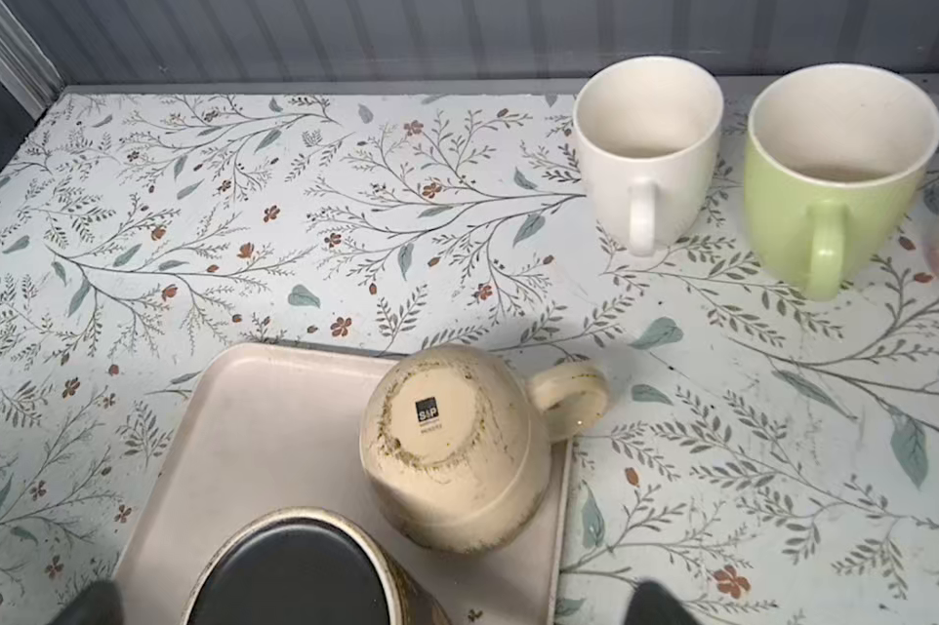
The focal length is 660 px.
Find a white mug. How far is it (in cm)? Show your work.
Position in the image: (645, 116)
Endpoints: (628, 250), (656, 55)
Span in pixels = sqrt((656 - 628)^2 + (250 - 55)^2) = 197 px
Real span: about 11.5 cm
Distance = focal length * real span / span in pixels = 660 * 11.5 / 197 = 38.5 cm
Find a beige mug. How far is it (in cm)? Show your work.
Position in the image: (463, 424)
Endpoints: (400, 531), (511, 369)
Span in pixels = sqrt((511 - 400)^2 + (531 - 369)^2) = 196 px
Real span: about 9.2 cm
Distance = focal length * real span / span in pixels = 660 * 9.2 / 196 = 31.0 cm
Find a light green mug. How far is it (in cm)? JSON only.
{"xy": [840, 124], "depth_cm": 37.1}
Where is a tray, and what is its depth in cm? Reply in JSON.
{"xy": [262, 453], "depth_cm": 44.4}
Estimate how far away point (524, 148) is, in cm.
53.0
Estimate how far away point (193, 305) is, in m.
0.55
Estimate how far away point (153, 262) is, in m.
0.59
